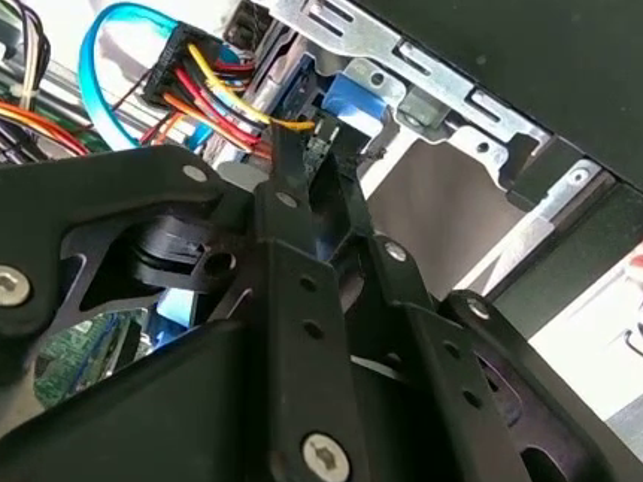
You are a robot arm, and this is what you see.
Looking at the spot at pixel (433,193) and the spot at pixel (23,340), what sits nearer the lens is the spot at pixel (23,340).
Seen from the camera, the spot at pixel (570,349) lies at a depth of 432 millimetres.
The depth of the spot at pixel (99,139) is 316 millimetres.
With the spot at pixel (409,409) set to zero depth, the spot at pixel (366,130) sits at 69 millimetres.
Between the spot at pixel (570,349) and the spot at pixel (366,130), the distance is 333 millimetres.
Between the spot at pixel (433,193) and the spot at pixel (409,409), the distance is 195 millimetres.
